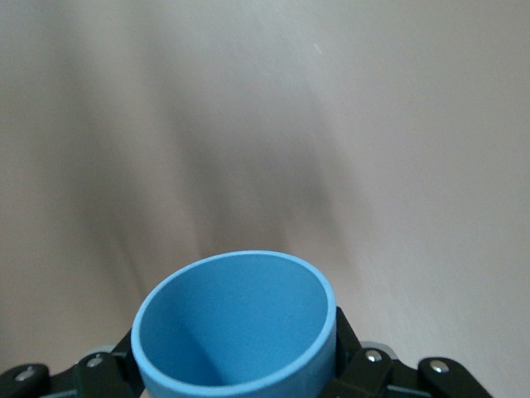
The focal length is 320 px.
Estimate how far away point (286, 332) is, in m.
0.150
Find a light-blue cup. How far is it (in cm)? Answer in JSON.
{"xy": [238, 325], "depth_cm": 15.3}
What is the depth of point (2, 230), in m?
0.315
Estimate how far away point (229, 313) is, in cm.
15.1
